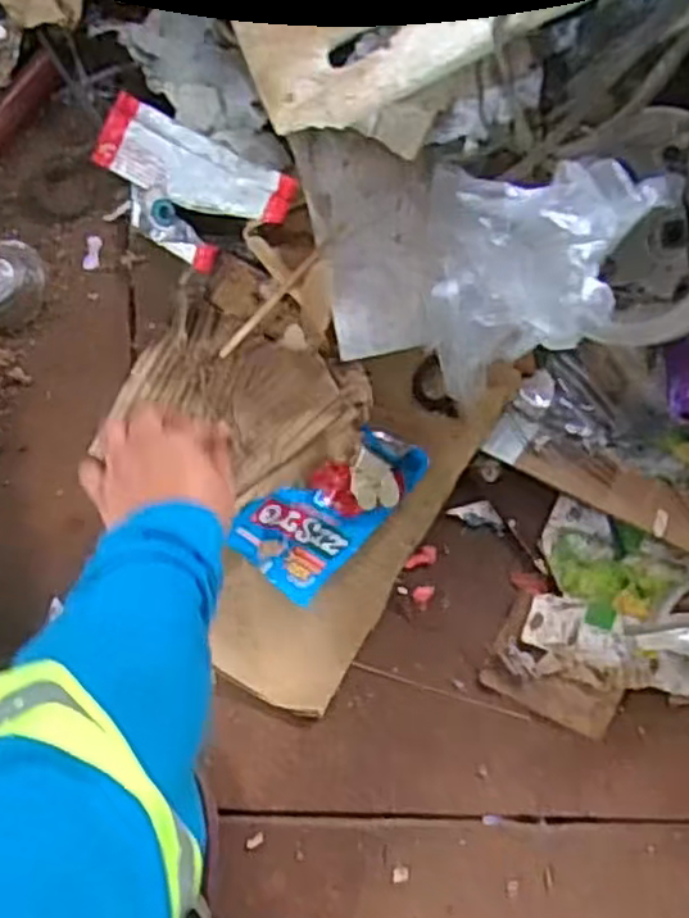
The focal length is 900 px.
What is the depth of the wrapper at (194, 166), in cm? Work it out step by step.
Endpoints: (102, 125), (285, 217)
Physical size ≈ 15.2 cm
Size in the image = √((285 - 102)² + (217 - 125)²) = 205 px
Depth = focal length × physical size / size in the image = 900 × 15.2 / 205 = 66.7 cm
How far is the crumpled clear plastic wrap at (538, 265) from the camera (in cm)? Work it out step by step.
Endpoints: (430, 202), (678, 201)
Physical size ≈ 15.0 cm
Size in the image = √((678 - 430)² + (202 - 201)²) = 248 px
Depth = focal length × physical size / size in the image = 900 × 15.0 / 248 = 54.4 cm
